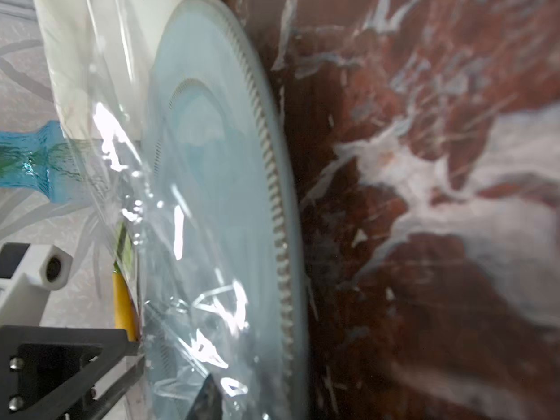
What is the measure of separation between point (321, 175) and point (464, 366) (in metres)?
0.05

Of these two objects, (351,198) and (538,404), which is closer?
(538,404)

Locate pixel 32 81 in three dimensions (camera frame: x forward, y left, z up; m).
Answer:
(0.563, 0.499, 0.241)

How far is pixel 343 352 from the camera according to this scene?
0.08 m

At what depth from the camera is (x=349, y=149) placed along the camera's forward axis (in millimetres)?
79

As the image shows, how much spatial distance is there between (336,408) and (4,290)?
26.4 centimetres

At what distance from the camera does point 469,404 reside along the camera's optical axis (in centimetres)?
5.6

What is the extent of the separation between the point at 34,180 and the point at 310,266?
1.660 feet

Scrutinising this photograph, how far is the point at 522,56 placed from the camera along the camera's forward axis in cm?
5.0

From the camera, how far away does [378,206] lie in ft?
0.24

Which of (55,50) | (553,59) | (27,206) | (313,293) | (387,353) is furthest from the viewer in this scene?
(27,206)

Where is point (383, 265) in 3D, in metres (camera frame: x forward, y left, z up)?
(0.071, -0.023, -0.012)

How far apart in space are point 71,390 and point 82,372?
0.01m

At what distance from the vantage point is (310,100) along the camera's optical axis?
9.2 cm

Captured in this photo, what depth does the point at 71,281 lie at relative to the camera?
56.0cm

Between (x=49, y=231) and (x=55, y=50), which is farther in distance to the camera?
(x=49, y=231)

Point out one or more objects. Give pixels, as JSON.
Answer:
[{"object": "plastic wrap", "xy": [204, 314]}]

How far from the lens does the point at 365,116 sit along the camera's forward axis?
75mm
